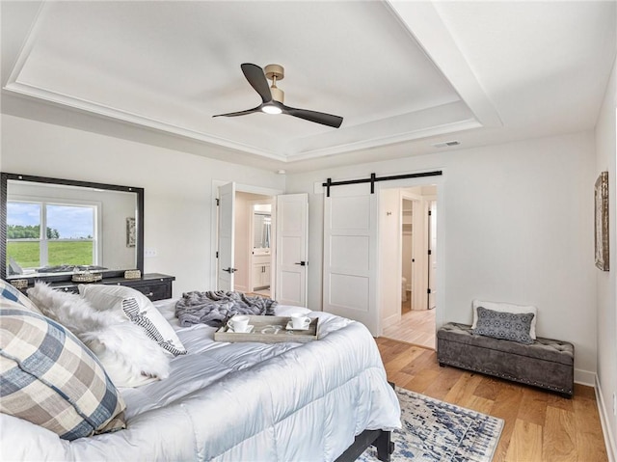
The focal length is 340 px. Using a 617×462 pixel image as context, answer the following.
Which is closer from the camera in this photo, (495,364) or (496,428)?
(496,428)

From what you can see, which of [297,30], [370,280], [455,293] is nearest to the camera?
[297,30]

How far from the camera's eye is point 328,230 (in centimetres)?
514

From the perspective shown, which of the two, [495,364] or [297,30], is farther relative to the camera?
[495,364]

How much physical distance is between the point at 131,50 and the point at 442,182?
3359 mm

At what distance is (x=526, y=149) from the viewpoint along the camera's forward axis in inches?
139

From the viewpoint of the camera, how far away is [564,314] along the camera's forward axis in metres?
3.33

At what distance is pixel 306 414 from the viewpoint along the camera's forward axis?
1.53 m

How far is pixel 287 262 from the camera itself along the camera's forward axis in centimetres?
548

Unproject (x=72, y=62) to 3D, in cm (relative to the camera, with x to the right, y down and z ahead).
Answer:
(-179, -128, 260)

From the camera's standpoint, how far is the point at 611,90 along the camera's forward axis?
208cm

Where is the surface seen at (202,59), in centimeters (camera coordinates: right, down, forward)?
(-78, -126, 251)

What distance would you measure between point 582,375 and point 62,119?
5.35 metres

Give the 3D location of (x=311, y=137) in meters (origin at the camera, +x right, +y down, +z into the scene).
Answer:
(0.04, -1.22, 4.45)

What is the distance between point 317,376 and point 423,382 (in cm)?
207

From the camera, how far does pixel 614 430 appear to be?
203 cm

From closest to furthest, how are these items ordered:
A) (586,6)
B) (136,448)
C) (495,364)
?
(136,448) → (586,6) → (495,364)

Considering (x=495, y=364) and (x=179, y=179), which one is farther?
(x=179, y=179)

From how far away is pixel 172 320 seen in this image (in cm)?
224

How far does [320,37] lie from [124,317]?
2.00 m

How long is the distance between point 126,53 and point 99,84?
0.61m

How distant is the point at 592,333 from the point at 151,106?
4674 millimetres

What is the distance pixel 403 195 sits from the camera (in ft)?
18.7
